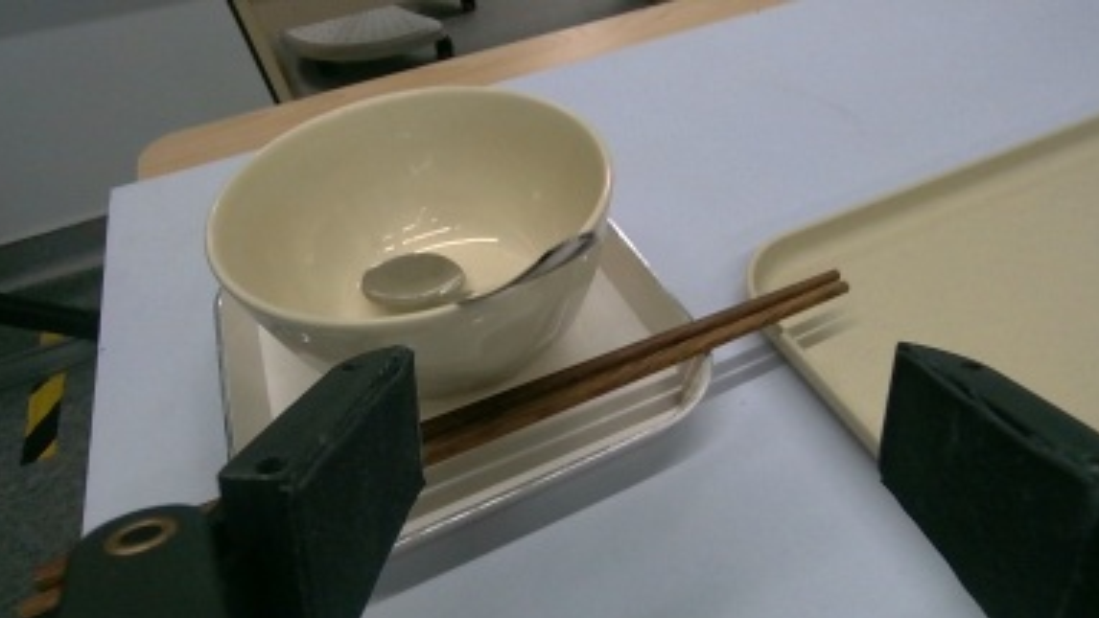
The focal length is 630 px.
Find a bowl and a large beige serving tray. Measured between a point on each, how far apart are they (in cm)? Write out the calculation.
Bowl: at (458, 171), depth ≈ 24.0 cm
Large beige serving tray: at (1019, 265), depth ≈ 24.0 cm
Difference in the image plane ≈ 22.1 cm
Depth difference = 24.0 − 24.0 = 0.0 cm
Total distance = √(difference in the image plane² + depth difference²) = √(22.1² + 0.0²) = 22.1 cm
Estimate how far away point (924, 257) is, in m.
0.246
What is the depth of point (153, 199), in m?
0.310
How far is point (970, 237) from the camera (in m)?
0.252
